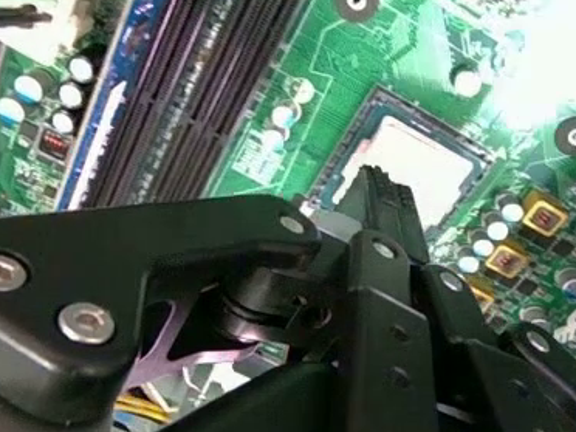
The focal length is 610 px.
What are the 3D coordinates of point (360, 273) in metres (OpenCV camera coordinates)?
(0.013, 0.010, 0.105)

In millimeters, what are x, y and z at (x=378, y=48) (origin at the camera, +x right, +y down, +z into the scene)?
(26, -47, 174)

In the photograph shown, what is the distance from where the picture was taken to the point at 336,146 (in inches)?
7.42

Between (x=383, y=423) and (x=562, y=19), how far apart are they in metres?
0.136

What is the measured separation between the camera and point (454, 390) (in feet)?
0.320

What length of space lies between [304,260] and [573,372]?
0.056 m

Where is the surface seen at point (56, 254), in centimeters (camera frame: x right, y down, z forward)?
(-3.0, 0.5, 8.0)

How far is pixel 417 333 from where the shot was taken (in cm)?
9.3

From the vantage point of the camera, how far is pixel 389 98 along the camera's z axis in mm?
176

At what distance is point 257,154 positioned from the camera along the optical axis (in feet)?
0.637

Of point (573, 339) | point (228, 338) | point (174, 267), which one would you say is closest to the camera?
point (174, 267)

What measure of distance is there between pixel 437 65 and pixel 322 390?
11.9cm

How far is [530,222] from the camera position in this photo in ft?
0.604

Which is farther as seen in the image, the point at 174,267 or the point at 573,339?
the point at 573,339

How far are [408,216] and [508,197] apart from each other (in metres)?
0.053

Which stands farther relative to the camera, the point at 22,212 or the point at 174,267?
the point at 22,212

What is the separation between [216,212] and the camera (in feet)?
0.349

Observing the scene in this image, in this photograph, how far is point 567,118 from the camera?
175 millimetres

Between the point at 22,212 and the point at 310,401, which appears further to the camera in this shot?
the point at 22,212

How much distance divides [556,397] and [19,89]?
0.535ft

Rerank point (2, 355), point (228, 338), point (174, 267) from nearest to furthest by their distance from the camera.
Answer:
point (2, 355), point (174, 267), point (228, 338)

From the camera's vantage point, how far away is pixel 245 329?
111 millimetres

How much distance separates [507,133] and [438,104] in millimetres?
23
